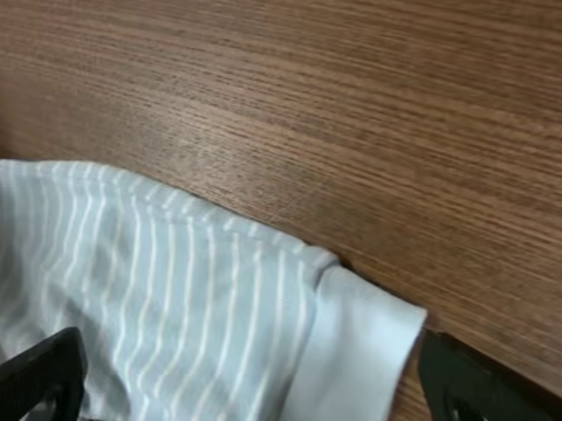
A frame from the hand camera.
Give me the range from the camera to the surface at (474, 66). (Unit: cm) Just the number.
12.9
What's the camera depth reading for the surface at (224, 144) in cm? Just the number.
15.6
Which is nearer to us in this shot, the surface at (238, 174) or the surface at (458, 130)?
surface at (458, 130)
depth from camera for the surface at (252, 264)
(Unit: cm) Just the number.
14.6
Give me the range from the camera to the surface at (409, 212). (Unit: cm) Just the number.
13.1
